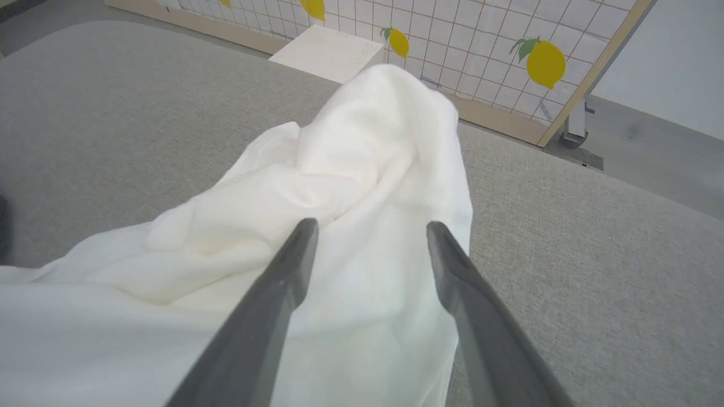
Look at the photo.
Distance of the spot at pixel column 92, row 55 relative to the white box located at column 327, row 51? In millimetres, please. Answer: 492 mm
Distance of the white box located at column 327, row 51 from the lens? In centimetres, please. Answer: 68.9 cm
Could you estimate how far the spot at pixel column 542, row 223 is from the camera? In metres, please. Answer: 0.175 m
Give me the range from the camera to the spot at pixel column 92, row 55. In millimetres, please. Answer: 305 mm
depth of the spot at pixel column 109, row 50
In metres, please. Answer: 0.313 m
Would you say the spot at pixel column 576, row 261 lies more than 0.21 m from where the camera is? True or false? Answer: false
